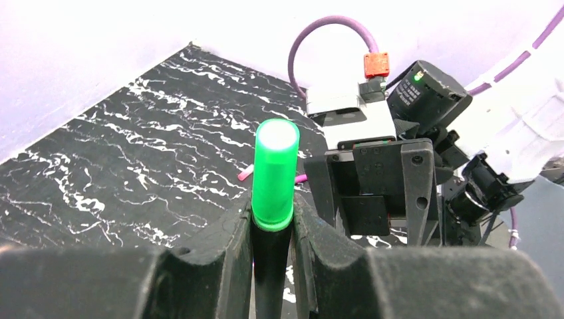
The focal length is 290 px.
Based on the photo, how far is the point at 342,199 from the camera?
0.262m

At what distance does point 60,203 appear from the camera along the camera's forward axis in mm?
448

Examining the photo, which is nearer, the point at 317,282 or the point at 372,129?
the point at 317,282

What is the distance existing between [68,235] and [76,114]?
0.280 metres

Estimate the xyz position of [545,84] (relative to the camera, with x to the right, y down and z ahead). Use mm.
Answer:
(267, -78, 283)

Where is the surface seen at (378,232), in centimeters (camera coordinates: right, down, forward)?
(9.7, 6.8, 27.5)

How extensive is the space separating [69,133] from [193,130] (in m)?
0.231

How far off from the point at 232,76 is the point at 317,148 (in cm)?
31.6

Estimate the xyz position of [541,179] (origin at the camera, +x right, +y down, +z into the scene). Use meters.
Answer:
(0.635, 0.042, 0.680)

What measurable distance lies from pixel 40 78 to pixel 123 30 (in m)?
0.203

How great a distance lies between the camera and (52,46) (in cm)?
49.3

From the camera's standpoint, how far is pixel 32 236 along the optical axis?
40.7cm

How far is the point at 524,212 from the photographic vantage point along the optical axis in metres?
0.596

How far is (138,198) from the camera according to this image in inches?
18.77

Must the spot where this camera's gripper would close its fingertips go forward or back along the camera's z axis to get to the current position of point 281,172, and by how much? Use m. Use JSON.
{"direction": "back", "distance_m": 0.050}

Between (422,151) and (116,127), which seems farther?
(116,127)

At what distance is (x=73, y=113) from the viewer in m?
0.572

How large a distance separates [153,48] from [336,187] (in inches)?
26.26

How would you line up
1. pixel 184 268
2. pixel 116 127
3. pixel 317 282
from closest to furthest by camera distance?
pixel 184 268 → pixel 317 282 → pixel 116 127

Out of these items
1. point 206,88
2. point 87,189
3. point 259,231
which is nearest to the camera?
point 259,231

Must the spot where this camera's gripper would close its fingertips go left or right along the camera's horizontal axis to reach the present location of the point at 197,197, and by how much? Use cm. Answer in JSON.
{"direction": "left", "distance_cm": 13.5}

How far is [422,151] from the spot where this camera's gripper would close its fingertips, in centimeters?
12.8

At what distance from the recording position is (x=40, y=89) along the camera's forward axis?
0.500 metres

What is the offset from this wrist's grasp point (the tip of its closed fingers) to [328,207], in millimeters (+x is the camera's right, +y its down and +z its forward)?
(47, 21, 99)

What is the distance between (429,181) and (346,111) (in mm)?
80

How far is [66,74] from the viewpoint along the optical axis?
0.535 m

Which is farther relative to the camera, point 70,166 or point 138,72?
point 138,72
